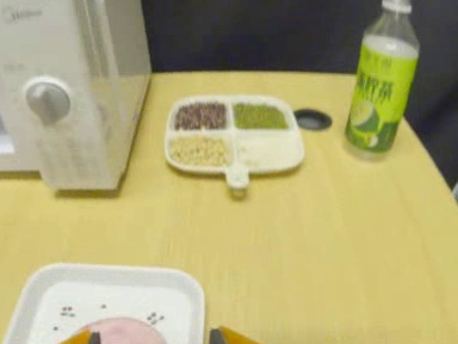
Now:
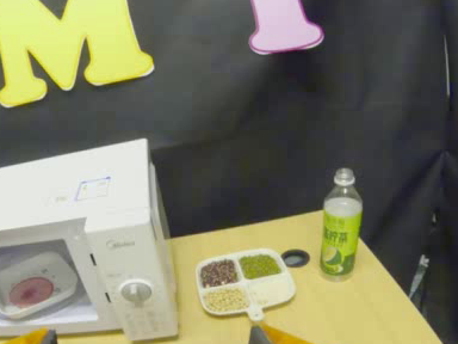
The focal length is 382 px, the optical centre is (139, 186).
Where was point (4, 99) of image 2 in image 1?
out of view
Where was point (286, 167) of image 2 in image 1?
[319, 22]
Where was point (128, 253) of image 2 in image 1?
[32, 29]
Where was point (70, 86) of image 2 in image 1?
out of view
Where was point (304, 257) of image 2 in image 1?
[325, 121]
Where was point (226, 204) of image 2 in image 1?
[235, 56]
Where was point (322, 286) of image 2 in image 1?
[342, 161]
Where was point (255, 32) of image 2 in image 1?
out of view
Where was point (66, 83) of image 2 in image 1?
out of view
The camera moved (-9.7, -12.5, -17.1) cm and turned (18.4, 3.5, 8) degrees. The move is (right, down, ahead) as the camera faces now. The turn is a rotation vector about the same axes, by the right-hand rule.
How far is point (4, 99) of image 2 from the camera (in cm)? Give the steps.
Match in image 1: out of view, so can't triangulate
Depth by eye ≈ 81.9 cm
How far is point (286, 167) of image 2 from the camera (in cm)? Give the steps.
Match in image 1: (319, 22)
Lens distortion: too large to triangulate
Depth by eye ≈ 87.2 cm
